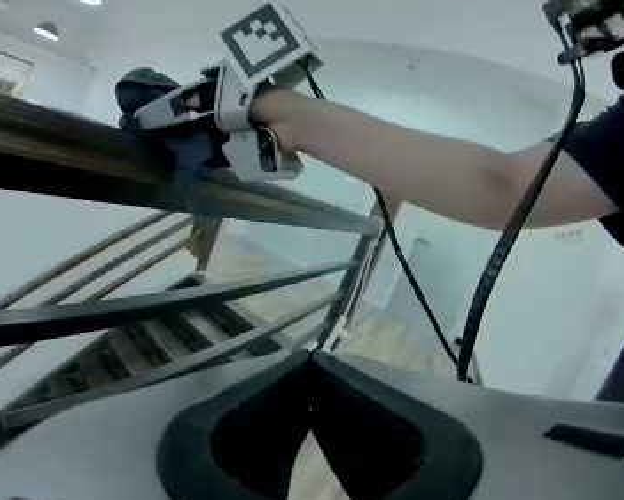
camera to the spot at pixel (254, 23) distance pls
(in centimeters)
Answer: About 17.4 cm
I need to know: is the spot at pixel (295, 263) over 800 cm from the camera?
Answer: No
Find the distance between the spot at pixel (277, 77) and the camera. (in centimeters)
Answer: About 21.1 cm
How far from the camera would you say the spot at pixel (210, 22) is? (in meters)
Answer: About 2.132 m
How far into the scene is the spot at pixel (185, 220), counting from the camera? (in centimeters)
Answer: About 202.7 cm
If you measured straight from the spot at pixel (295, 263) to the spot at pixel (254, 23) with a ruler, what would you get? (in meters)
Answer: About 3.703 m
